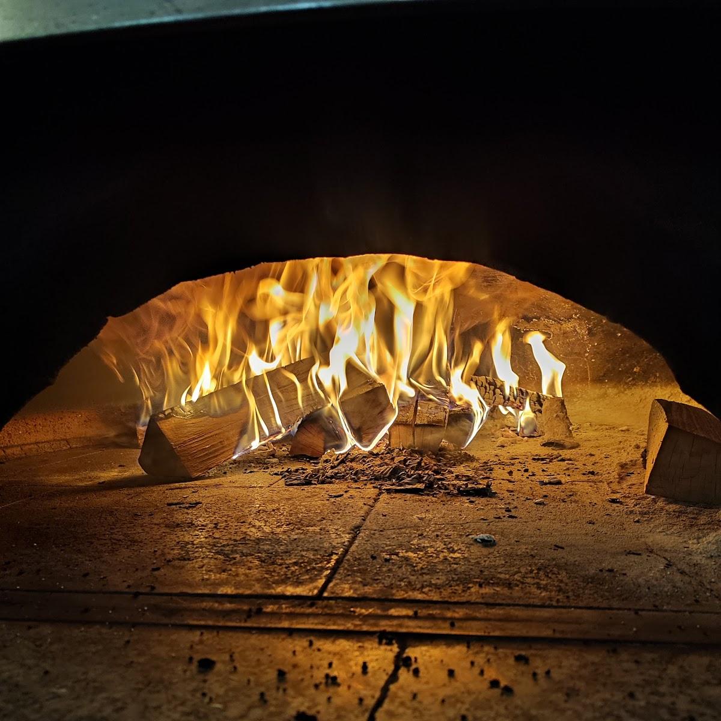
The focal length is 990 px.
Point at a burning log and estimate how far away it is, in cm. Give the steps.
Position in the image: (234, 419)
Endpoints: (143, 444), (385, 389)
Size in pixels = sqrt((385 - 143)^2 + (444 - 389)^2) = 248 px
Physical size: about 29.0 cm
Distance = focal length * physical size / size in pixels = 990 * 29.0 / 248 = 115.8 cm
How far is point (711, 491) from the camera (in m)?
0.94
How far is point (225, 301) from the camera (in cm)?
125.4
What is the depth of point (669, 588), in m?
0.79
